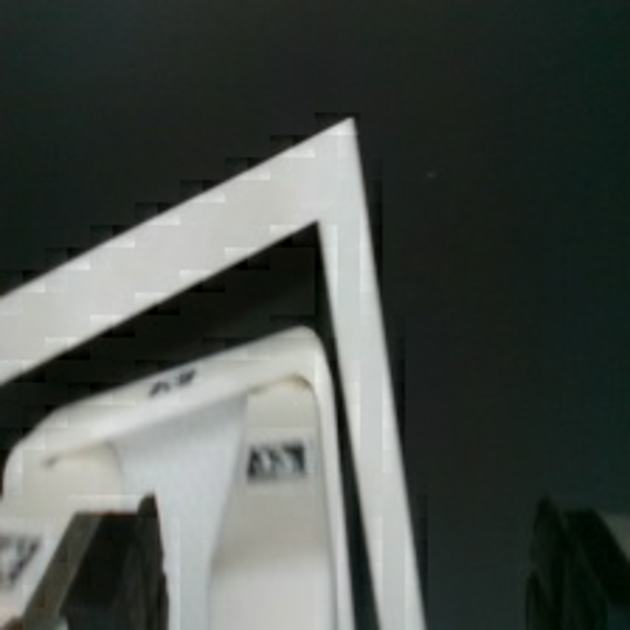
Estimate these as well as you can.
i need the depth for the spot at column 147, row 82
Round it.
Estimated at 22 cm.

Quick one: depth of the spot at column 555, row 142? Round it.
About 23 cm.

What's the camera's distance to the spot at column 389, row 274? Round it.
Looks like 24 cm.

